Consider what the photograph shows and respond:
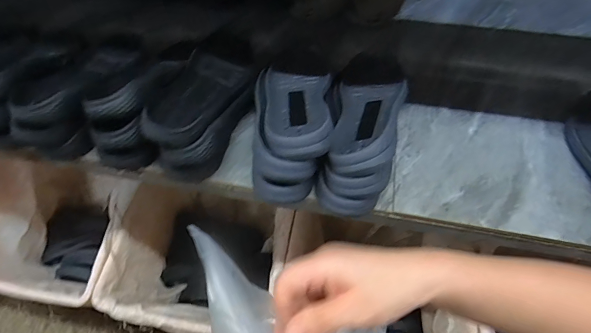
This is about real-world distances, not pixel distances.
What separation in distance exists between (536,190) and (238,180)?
0.458m

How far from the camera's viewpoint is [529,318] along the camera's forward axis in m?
0.300

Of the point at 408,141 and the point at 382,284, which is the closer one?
the point at 382,284

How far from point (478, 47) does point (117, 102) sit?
937 millimetres

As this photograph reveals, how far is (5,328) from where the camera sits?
1321 millimetres

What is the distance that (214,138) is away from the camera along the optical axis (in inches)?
20.66

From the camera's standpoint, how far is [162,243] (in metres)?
1.228

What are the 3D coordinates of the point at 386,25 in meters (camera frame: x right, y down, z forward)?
(0.223, -0.346, 0.889)

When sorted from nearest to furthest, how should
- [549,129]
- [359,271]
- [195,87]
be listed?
[359,271] → [195,87] → [549,129]

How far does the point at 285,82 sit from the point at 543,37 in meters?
0.693

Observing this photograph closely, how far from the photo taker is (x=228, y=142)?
24.28 inches

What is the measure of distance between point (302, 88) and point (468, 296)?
425mm

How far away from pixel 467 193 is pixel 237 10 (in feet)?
2.512

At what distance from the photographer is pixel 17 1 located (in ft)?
2.706

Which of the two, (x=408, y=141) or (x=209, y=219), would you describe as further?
(x=209, y=219)

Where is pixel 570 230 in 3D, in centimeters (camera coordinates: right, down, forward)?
(38.3, 8.8, 52.1)

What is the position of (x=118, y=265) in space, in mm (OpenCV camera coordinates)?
(-482, 269, 986)

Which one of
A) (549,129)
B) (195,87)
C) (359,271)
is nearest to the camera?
(359,271)

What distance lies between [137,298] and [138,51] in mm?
746

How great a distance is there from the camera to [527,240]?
525mm

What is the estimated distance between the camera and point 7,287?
37.96 inches

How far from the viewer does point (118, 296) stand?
961mm
